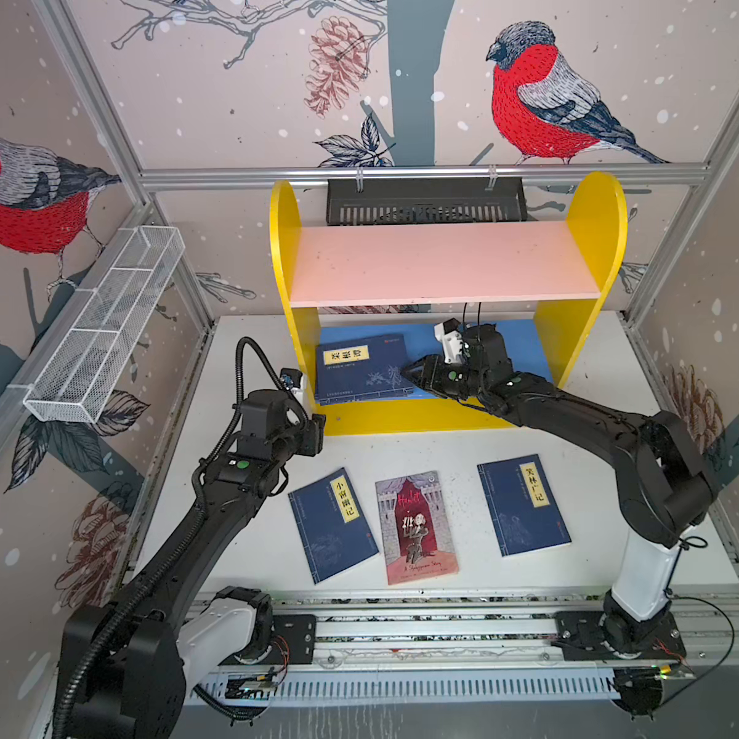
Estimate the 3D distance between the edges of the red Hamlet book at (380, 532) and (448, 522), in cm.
13.2
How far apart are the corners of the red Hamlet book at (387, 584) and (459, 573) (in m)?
0.13
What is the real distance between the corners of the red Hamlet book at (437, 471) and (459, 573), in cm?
19.2
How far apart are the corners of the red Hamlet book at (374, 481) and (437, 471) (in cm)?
13.2
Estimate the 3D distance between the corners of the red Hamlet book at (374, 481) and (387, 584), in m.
0.19
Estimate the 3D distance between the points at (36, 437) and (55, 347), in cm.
14.7
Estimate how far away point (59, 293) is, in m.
0.76
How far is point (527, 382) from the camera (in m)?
0.70
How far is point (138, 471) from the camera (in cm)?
96.4
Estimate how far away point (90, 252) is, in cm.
85.1
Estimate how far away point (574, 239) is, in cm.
80.6
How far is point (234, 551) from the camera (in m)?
0.84
